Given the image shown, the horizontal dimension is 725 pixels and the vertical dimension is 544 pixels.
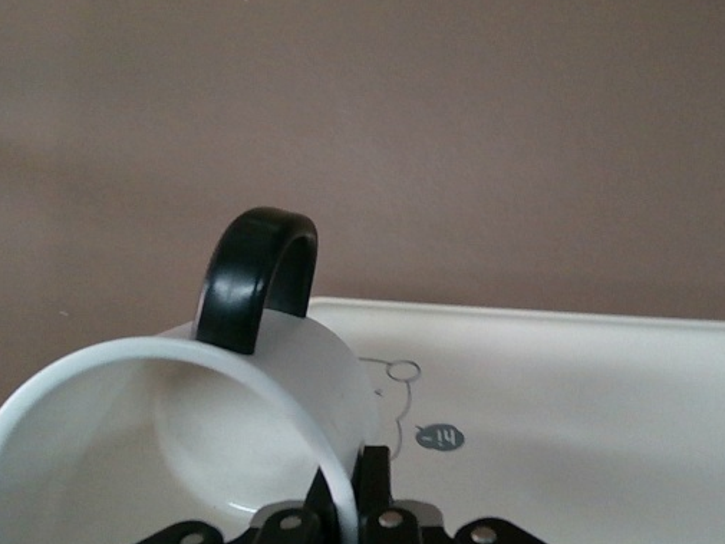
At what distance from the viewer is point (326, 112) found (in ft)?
1.094

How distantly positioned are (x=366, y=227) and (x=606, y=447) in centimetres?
18.9

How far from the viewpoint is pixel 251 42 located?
1.113 feet

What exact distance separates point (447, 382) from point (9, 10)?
1.179 ft

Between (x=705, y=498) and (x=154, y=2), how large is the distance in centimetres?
44.1

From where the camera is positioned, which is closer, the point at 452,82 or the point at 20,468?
the point at 20,468

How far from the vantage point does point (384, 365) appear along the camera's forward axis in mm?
329

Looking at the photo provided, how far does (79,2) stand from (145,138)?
97mm

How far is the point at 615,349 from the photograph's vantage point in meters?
0.311

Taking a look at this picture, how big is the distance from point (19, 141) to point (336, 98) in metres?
0.205

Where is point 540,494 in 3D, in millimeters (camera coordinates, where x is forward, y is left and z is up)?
(318, -104, -130)

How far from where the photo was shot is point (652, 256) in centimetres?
30.8

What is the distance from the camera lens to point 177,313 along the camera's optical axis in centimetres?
34.8

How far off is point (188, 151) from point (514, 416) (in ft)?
0.828

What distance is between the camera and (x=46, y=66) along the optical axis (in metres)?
0.358

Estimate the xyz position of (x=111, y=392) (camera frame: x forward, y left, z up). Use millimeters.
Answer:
(167, 73, -35)

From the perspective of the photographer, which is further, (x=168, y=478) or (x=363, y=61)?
(x=363, y=61)

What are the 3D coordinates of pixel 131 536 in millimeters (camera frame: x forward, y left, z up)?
(180, 73, -84)

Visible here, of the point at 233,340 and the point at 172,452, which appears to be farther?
the point at 172,452

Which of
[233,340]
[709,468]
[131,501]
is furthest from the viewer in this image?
[709,468]

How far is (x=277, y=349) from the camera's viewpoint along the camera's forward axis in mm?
147

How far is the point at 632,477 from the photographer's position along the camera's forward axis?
311 millimetres

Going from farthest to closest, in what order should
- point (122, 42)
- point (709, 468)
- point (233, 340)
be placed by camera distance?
point (122, 42) → point (709, 468) → point (233, 340)
